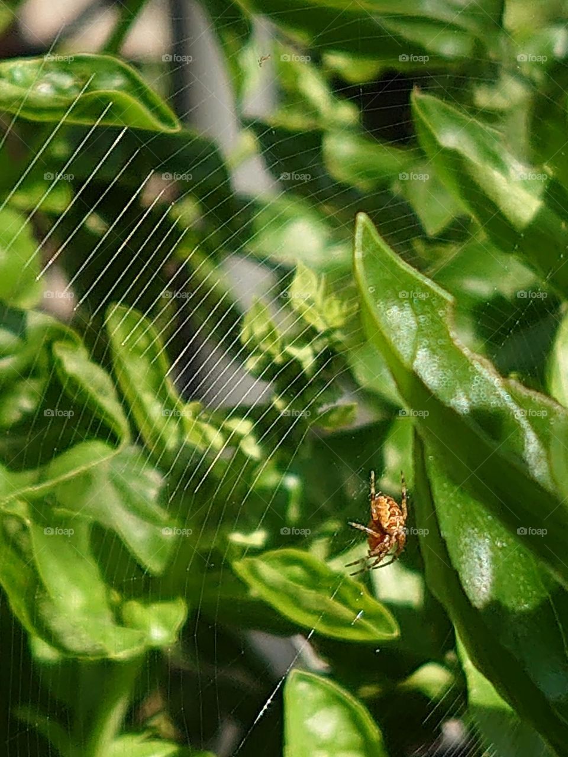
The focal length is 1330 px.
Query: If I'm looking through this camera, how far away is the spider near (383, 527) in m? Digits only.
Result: 0.247
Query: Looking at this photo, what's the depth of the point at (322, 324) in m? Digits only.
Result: 0.249
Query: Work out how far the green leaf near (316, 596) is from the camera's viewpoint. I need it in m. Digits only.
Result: 0.241
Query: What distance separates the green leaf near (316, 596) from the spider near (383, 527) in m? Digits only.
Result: 0.018
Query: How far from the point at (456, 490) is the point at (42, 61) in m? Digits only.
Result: 0.105
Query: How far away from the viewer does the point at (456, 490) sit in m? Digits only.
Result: 0.222
